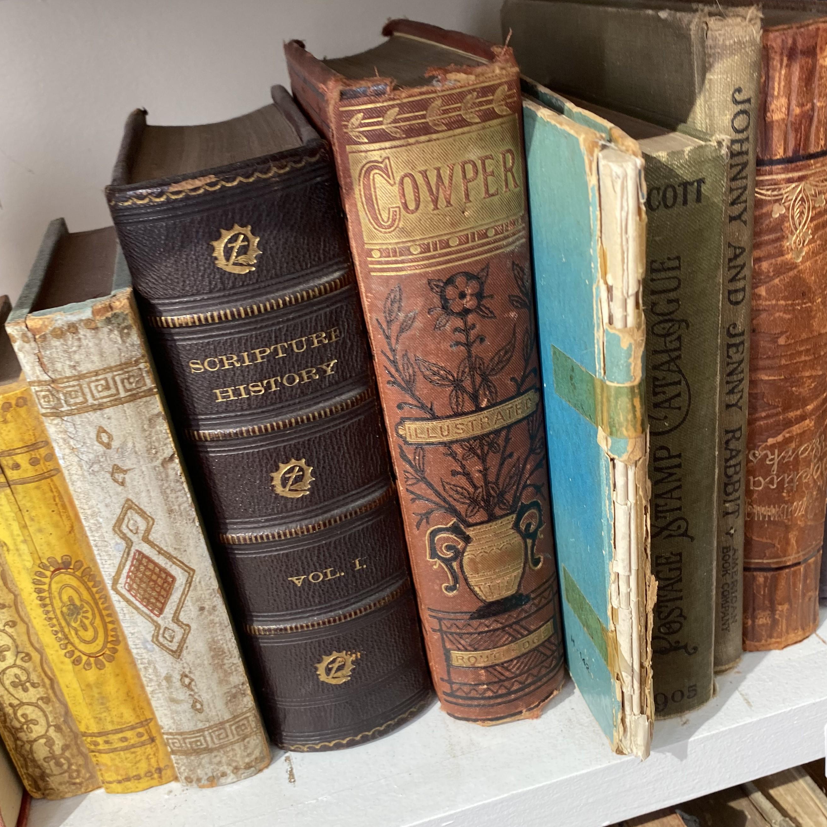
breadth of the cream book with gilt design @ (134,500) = 3.1 cm
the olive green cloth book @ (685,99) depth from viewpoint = 31.4 cm
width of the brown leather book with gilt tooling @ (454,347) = 4.4 cm
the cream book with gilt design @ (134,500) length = 16.5 cm
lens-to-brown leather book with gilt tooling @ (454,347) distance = 32.2 cm
